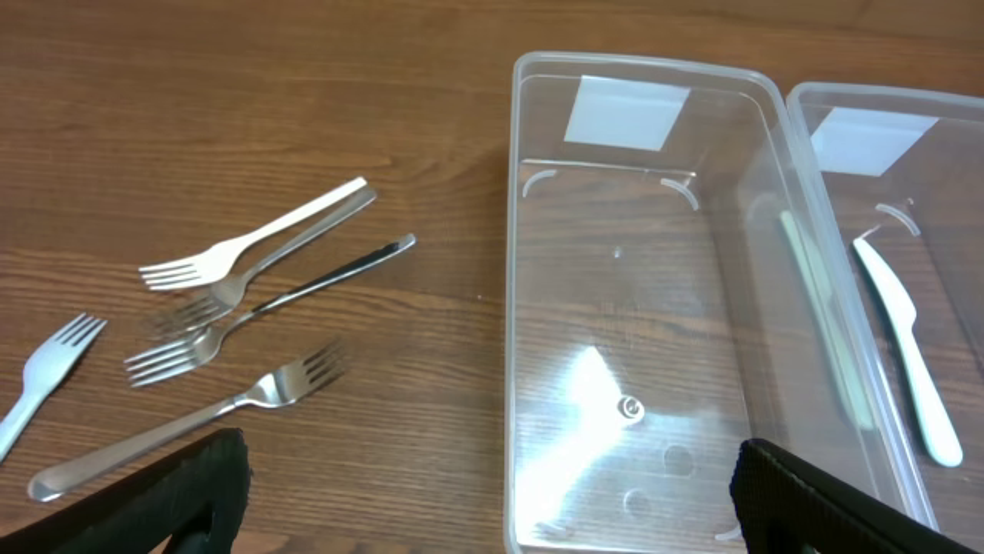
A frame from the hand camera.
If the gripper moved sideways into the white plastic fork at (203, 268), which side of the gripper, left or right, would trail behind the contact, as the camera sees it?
right
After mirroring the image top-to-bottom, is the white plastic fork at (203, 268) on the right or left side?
left
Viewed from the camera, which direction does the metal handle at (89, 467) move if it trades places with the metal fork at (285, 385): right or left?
right
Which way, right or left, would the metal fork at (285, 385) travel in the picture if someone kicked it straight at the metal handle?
left
